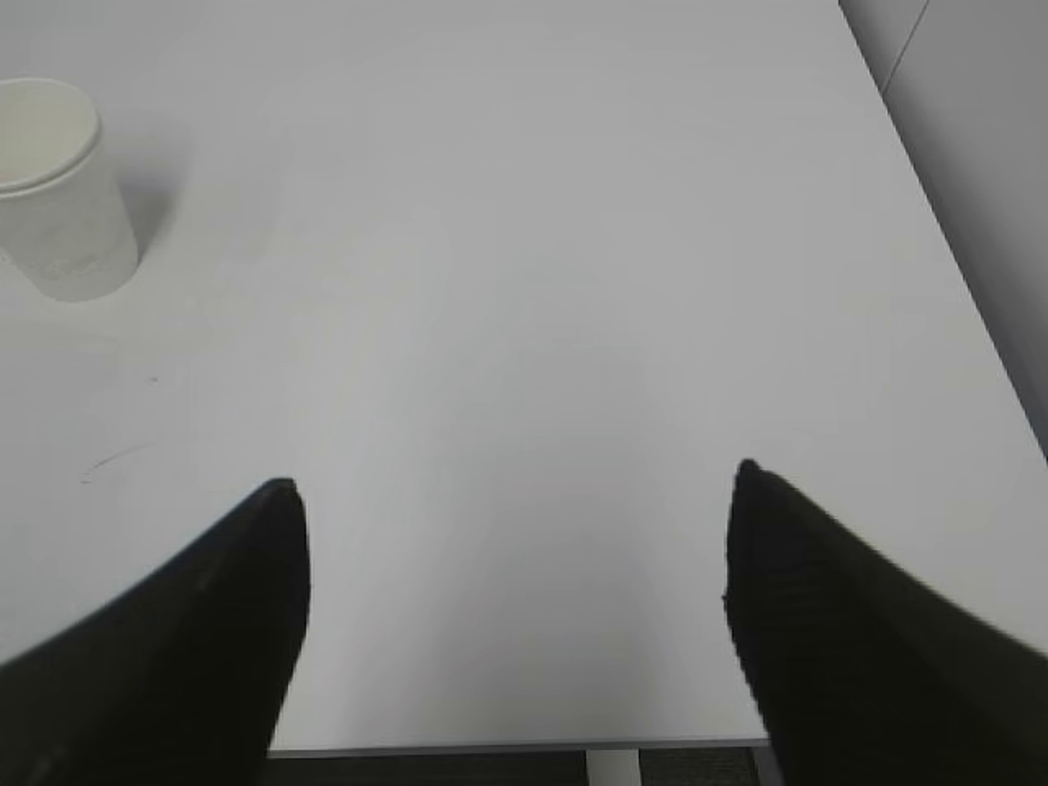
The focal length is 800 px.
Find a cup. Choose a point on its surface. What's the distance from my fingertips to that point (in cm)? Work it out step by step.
Where the fingertips would meet: at (519, 531), depth: about 12.1 cm
Cup: at (58, 187), depth: about 35.3 cm
Forward = object depth - fingertip depth = 35.3 - 12.1 = 23.2 cm
Right of the fingertips: about -20.3 cm
Down from the fingertips: about -10.2 cm
Total distance = sqrt(forward^2 + right^2 + down^2) = sqrt(23.2^2 + (-20.3)^2 + (-10.2)^2) = 32.5 cm
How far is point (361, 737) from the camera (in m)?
0.304
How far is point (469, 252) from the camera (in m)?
0.448
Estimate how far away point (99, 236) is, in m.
0.389
